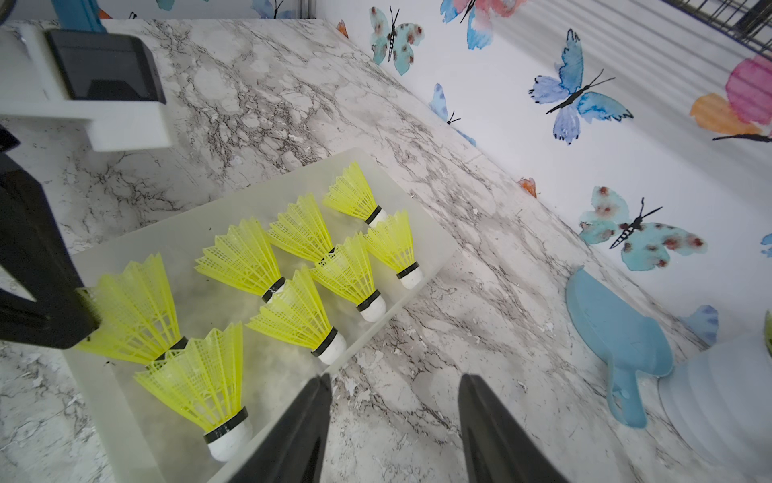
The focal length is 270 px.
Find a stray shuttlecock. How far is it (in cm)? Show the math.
Position in the image: (350, 198)
Edges: (336, 209), (370, 190)
Size in pixels = sqrt((370 - 336)^2 + (209 - 190)^2) = 39 px
True size: about 4.4 cm
Depth = focal length * true size / size in pixels = 270 * 4.4 / 39 = 30.5 cm
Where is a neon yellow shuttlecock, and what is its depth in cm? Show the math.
Position in the image: (341, 272)
Edges: (333, 251), (384, 303)
Size in pixels = sqrt((384 - 333)^2 + (303 - 251)^2) = 73 px
True size: about 6.8 cm
Depth = focal length * true size / size in pixels = 270 * 6.8 / 73 = 25.2 cm
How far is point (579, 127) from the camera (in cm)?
40.9
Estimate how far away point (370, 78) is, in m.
0.550
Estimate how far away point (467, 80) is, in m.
0.489
